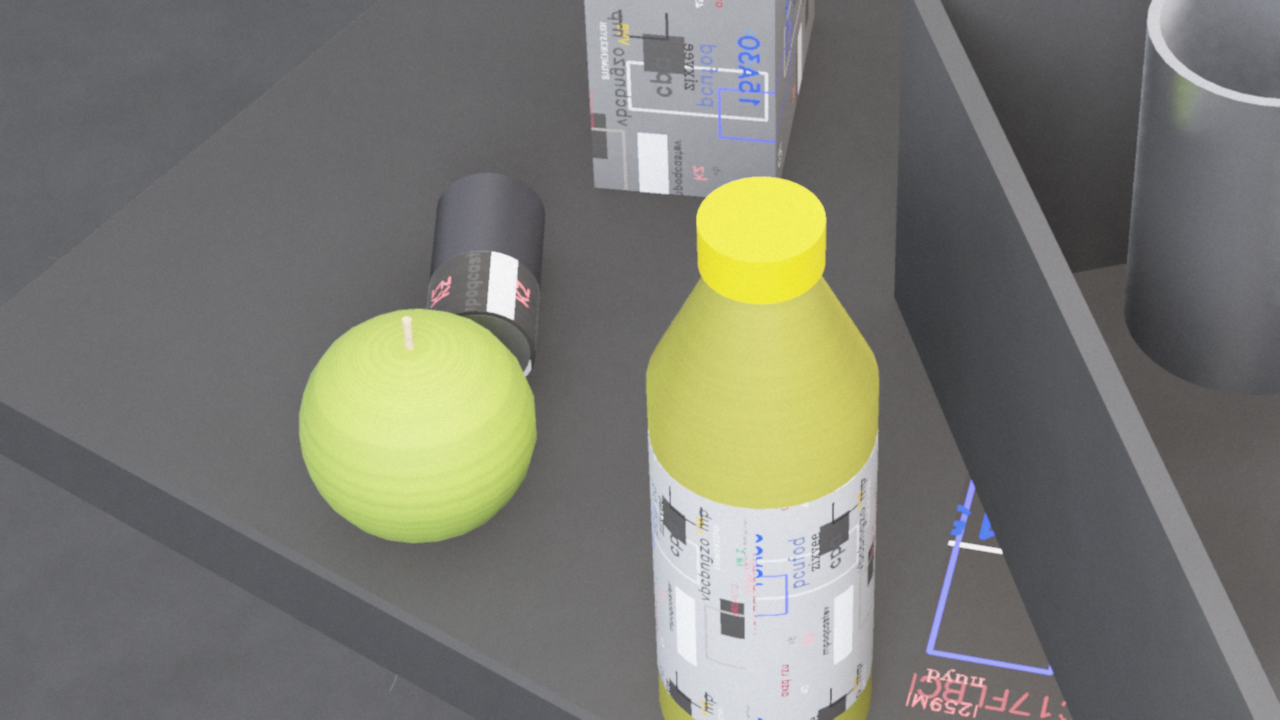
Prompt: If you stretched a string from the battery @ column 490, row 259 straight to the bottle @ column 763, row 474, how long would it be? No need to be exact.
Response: 20 cm

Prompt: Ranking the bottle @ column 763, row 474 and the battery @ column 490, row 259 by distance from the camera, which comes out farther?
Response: the battery

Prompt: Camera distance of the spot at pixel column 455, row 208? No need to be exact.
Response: 100 cm

